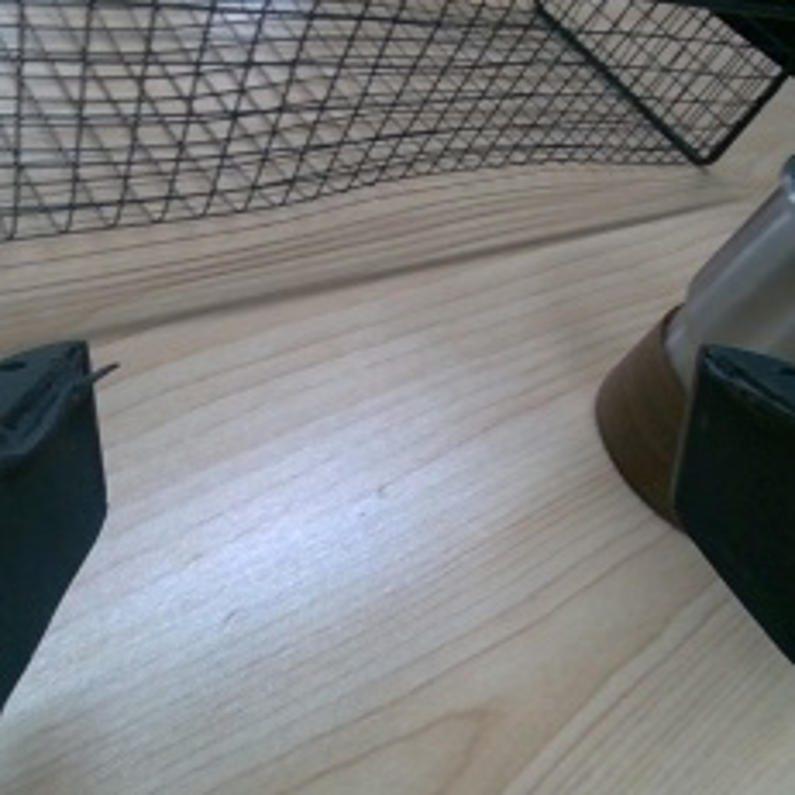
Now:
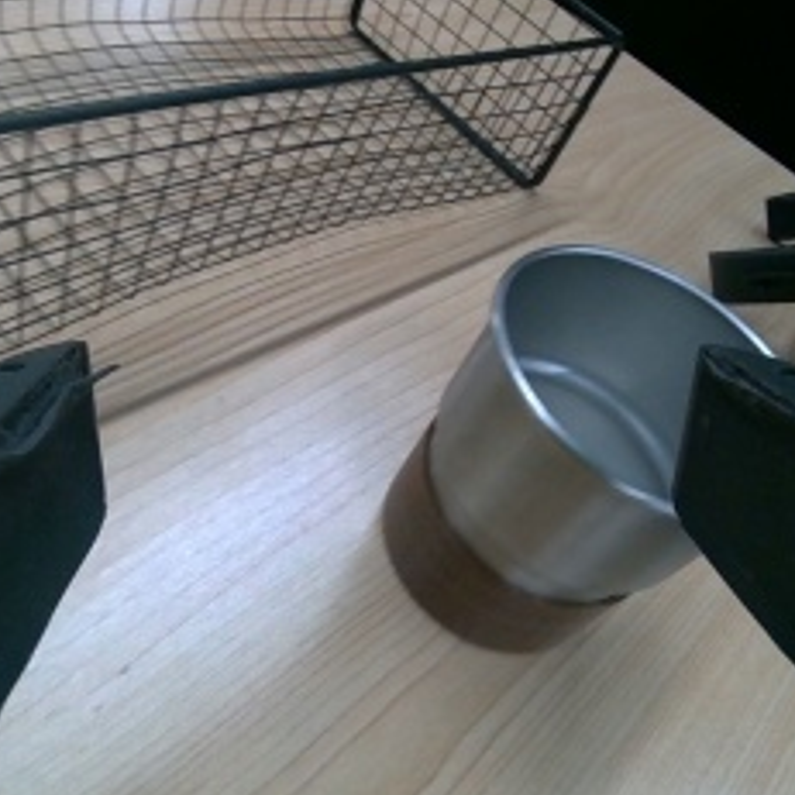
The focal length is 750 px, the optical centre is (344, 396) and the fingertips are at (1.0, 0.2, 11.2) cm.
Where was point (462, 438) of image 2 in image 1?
[742, 305]
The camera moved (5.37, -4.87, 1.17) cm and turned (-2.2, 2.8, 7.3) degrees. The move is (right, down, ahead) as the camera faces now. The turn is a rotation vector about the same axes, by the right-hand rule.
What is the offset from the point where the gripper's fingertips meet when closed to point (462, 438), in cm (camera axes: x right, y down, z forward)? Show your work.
Same point in image 1: (742, 305)
Lens distortion: small
With the camera's turn undone = (742, 305) rotated by (2.2, -2.8, -7.3) degrees = (683, 231)
Shift in x = 683 − 462 = 221 px
Pixels from centre = 683 − 344 = 339 px
Depth = (focal length × move right − pixels from centre × move ahead) ÷ shift = (750 × 5.37 − 339 × 1.17) ÷ 221 = (4027.5 − 396.63) ÷ 221 = 3630.87 ÷ 221 = 16.4 cm
Right of the camera = (x − centre x) × depth ÷ focal length = (462 − 344) × 16.4 ÷ 750 = 2.6 cm
Down from the camera = (y − centre y) × depth ÷ focal length = (438 − 396) × 16.4 ÷ 750 = 0.9 cm
Offset = (right, down, depth) − fingertips = (2.6, 0.9, 16.4) − (1.0, 0.2, 11.2) = (1.6, 0.7, 5.2) cm
Between the fingers? no
